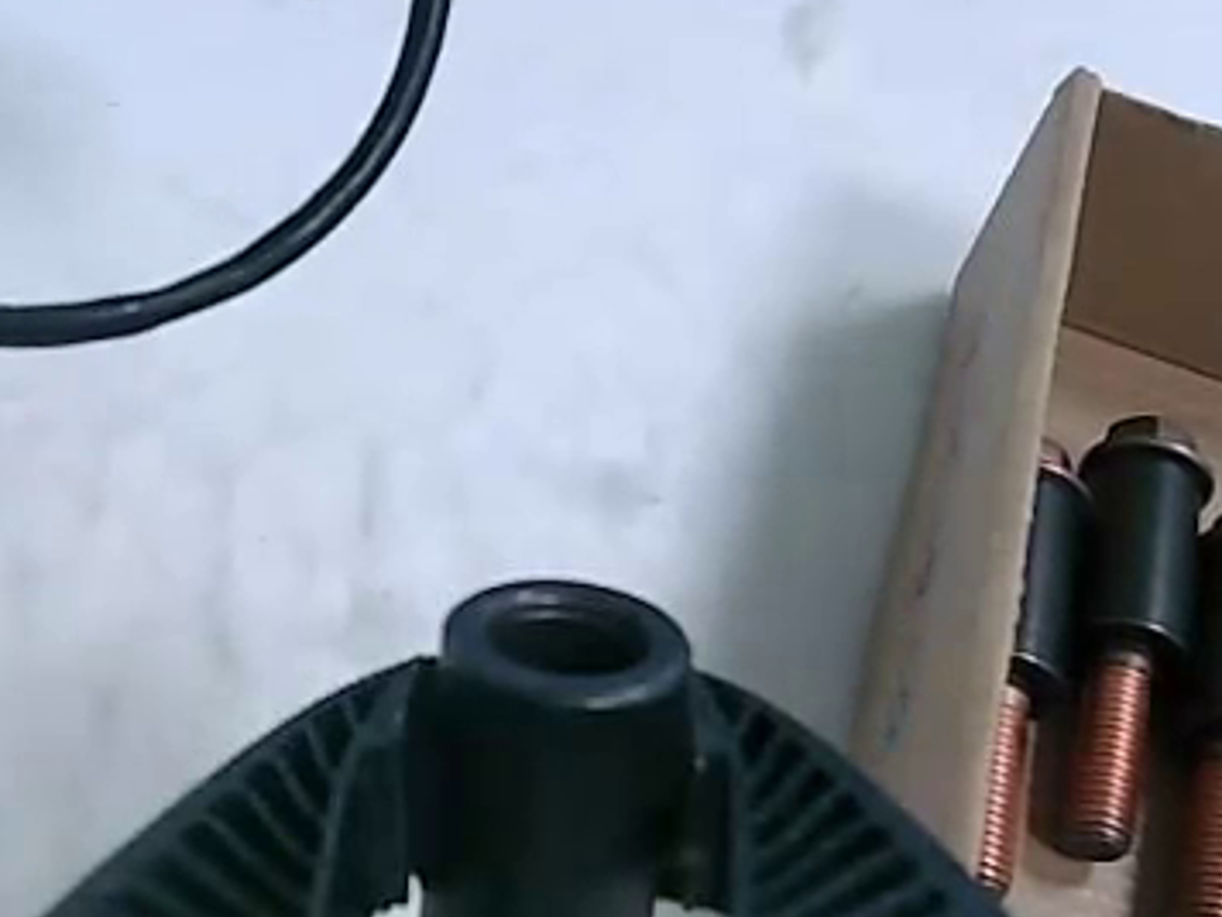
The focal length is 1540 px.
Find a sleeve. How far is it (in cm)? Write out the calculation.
Pixel: (550, 839)
Opposite edges: (413, 821), (683, 848)
Apparent span = sqrt((683 - 413)^2 + (848 - 821)^2) = 271 px
Physical span: about 2.2 cm
Distance from the camera = focal length * physical span / apparent span = 1540 * 2.2 / 271 = 12.5 cm
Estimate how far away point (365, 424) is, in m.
0.242
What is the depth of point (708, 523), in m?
0.242
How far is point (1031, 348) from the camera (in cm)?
20.5
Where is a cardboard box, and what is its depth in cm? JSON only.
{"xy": [976, 479], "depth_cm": 20.4}
